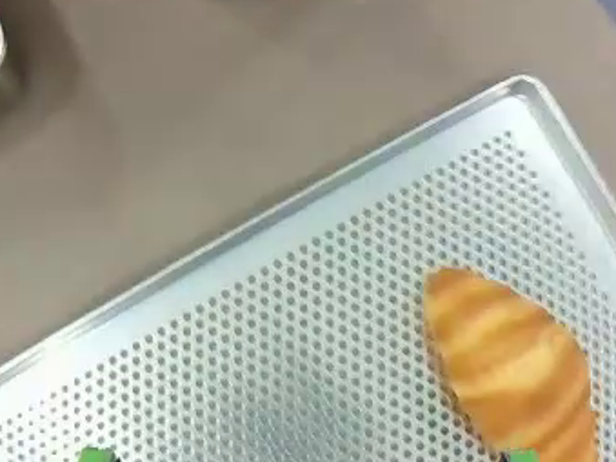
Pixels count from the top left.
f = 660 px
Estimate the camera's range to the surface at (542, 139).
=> 14.6 in
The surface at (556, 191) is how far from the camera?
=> 14.4 in
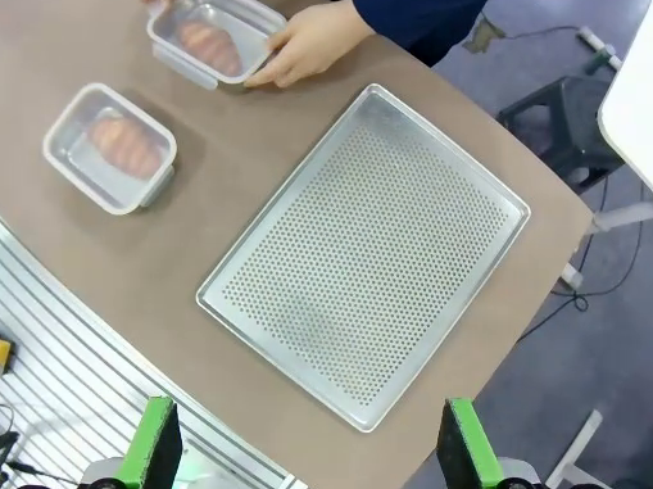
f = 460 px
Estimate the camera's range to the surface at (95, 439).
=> 28.0 in
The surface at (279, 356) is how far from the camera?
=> 24.2 in
